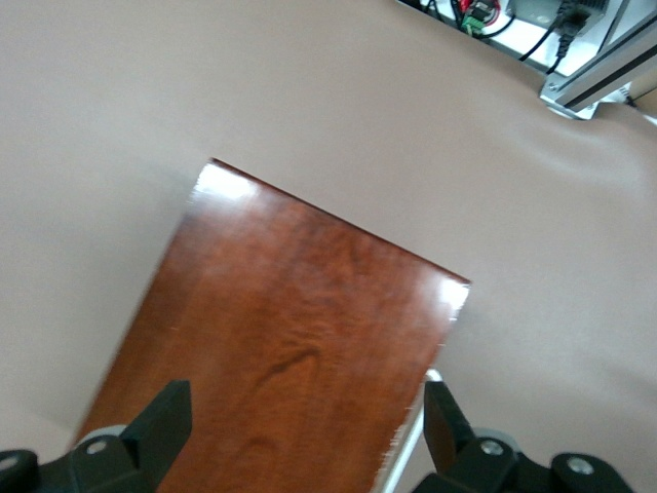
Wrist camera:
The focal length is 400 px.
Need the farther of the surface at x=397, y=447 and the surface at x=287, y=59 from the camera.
The surface at x=287, y=59.
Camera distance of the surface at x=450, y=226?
Around 22.4 inches.
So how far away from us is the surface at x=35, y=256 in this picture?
Around 22.0 inches.
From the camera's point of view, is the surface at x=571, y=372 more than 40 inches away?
Nope.
